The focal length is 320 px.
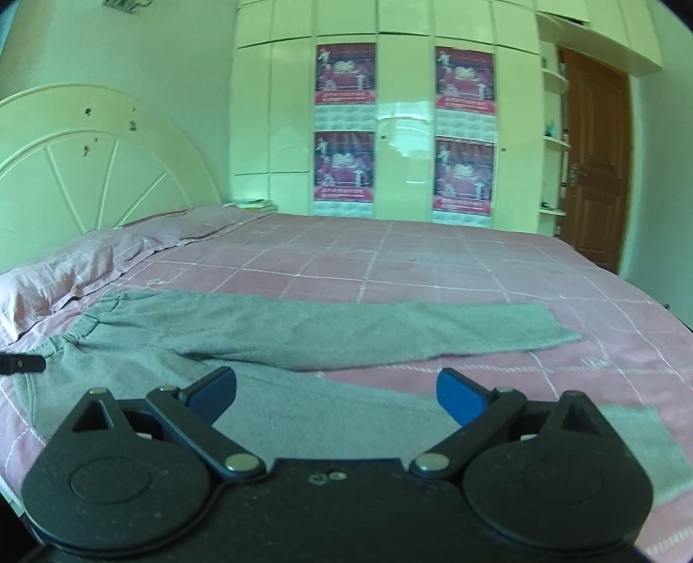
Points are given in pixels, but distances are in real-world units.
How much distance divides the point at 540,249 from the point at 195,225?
1334 millimetres

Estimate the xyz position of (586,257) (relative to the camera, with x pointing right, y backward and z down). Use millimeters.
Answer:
(2079, -2163, -345)

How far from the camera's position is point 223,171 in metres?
1.958

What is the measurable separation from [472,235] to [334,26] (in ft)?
5.376

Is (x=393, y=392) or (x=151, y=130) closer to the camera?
(x=393, y=392)

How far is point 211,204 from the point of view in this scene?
1828 mm

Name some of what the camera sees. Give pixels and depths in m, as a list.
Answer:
- brown door [597,151]: 1.837 m
- pants [302,328]: 0.502 m
- pink bedspread [433,259]: 0.864 m

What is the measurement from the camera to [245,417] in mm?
315

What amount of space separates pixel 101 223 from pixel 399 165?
165.7cm

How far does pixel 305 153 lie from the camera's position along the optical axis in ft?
6.326

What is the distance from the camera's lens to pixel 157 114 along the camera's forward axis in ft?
3.955

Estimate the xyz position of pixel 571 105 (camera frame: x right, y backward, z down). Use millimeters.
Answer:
(1820, -1745, -1525)

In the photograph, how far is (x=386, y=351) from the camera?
442mm

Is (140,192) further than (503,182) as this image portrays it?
No

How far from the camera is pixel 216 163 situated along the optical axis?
6.047ft

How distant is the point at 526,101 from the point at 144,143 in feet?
7.122

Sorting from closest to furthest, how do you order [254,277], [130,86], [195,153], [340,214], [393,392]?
[393,392], [254,277], [130,86], [195,153], [340,214]

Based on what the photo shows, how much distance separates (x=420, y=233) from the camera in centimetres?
117.0
